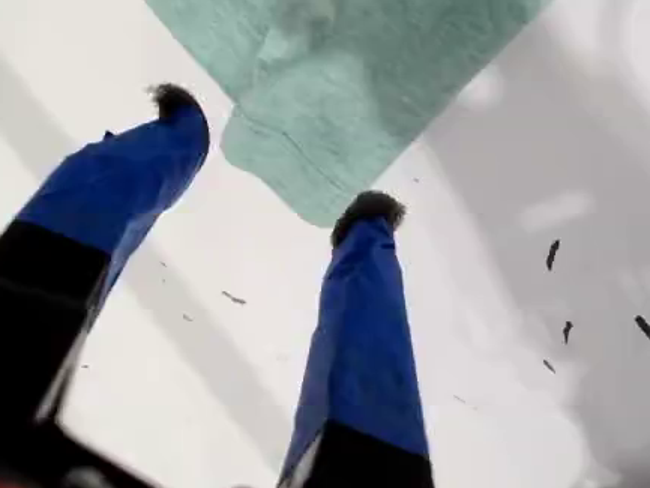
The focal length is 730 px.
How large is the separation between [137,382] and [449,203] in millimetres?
202

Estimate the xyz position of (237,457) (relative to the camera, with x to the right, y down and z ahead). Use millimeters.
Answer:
(-44, 107, 368)

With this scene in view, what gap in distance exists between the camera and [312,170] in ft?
0.823

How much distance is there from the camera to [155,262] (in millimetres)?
316

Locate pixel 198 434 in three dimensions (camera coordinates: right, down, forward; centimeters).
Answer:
(-6.4, 9.6, 37.1)

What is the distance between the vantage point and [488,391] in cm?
28.1

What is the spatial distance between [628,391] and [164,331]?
19.8 cm

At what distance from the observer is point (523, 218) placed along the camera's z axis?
235 millimetres

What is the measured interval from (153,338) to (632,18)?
0.244 metres

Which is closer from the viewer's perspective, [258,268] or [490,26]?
[490,26]

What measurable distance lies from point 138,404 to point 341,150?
0.668ft

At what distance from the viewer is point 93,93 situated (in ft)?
0.907

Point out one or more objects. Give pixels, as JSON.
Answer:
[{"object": "shirt", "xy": [385, 23]}]

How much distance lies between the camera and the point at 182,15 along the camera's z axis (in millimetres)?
241

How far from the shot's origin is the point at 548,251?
0.781ft

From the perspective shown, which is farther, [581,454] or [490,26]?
[581,454]

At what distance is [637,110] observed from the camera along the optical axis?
0.202 metres
